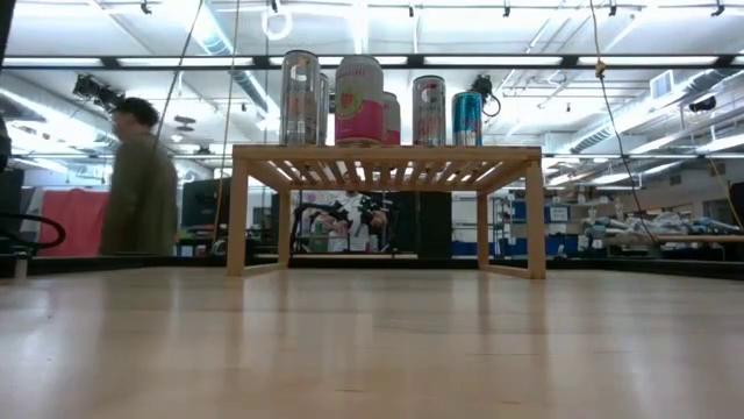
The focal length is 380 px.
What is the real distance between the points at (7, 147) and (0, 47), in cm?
10.6
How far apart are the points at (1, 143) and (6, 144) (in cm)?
0.6
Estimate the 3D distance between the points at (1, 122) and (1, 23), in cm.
10.6
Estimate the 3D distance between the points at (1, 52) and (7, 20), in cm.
3.6
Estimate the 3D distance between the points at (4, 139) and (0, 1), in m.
0.142
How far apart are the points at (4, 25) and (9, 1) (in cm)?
2.7
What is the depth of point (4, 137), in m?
0.407
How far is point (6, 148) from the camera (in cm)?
41.1
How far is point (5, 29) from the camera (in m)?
0.407
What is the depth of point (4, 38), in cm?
40.7
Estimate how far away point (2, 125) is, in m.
0.401
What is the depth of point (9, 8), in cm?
40.9
